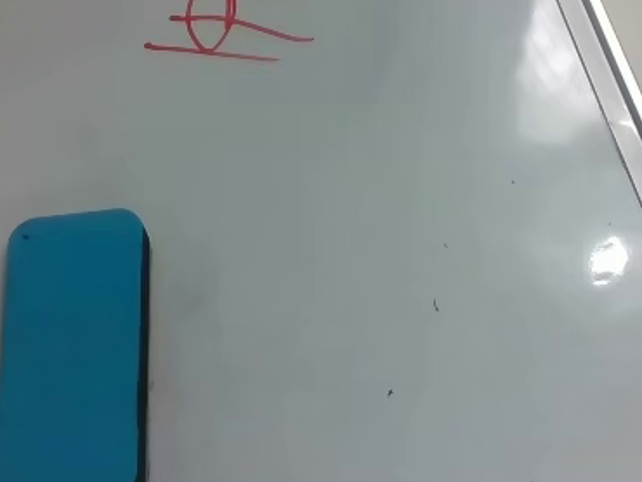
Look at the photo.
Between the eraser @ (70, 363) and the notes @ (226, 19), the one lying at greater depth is the notes.
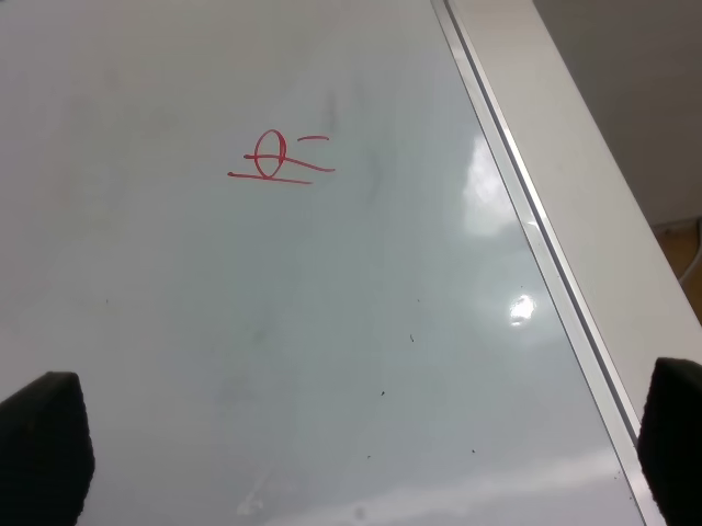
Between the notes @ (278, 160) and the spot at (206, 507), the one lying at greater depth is the notes @ (278, 160).
